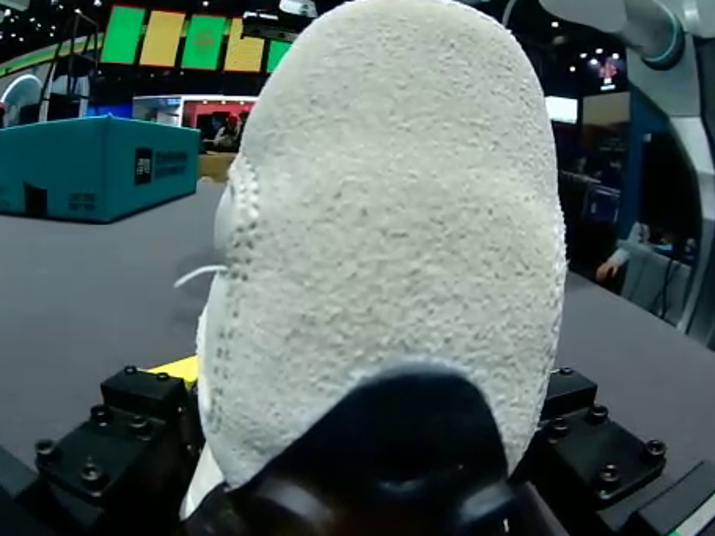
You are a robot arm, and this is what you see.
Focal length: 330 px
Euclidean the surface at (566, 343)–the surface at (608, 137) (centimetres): 445
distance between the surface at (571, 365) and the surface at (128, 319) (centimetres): 27
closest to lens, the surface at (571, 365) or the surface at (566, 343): surface at (571, 365)
